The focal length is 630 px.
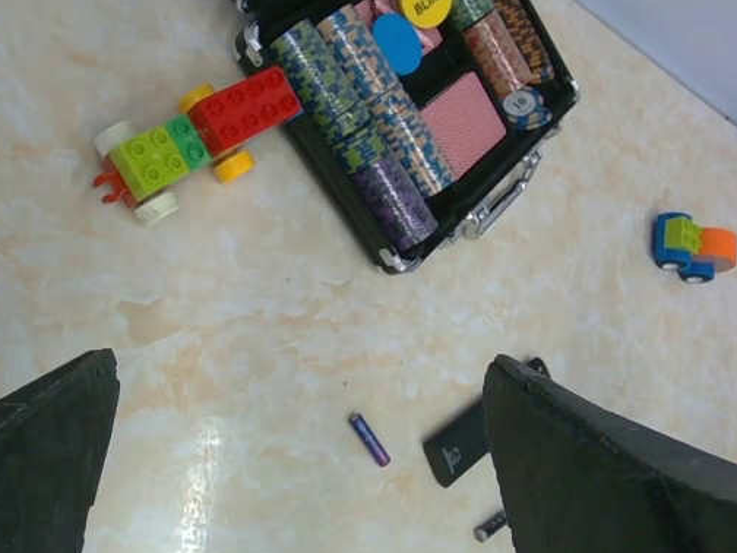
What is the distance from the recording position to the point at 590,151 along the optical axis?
69.5 centimetres

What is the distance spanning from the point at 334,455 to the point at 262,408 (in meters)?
0.067

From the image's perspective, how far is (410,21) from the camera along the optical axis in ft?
1.728

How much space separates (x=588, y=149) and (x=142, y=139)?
0.501 meters

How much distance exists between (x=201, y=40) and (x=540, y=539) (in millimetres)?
411

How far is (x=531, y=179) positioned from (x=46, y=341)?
462 mm

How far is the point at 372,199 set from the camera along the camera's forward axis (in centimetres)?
46.2

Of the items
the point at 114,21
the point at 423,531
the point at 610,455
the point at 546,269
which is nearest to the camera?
the point at 610,455

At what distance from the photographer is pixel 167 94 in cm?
41.3

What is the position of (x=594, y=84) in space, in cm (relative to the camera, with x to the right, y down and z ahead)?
(24.1, -20.8, 71.9)

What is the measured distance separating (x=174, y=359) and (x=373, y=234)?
16.7 cm

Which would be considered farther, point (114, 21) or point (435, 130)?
point (435, 130)

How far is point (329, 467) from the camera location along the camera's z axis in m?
0.447

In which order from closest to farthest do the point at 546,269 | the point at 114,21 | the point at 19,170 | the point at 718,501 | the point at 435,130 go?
1. the point at 718,501
2. the point at 19,170
3. the point at 114,21
4. the point at 435,130
5. the point at 546,269

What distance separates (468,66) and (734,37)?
404 mm

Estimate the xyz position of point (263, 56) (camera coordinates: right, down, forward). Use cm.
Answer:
(-7.1, -14.8, 42.2)

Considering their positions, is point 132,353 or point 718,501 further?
point 132,353

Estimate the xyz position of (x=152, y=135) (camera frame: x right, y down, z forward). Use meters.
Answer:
(-0.123, -0.081, 0.350)

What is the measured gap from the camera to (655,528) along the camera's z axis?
0.261 ft

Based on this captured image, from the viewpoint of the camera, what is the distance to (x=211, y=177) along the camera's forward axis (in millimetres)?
423

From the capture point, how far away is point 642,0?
2.413ft

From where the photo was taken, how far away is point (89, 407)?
0.124m

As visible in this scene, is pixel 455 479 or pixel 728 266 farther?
pixel 728 266
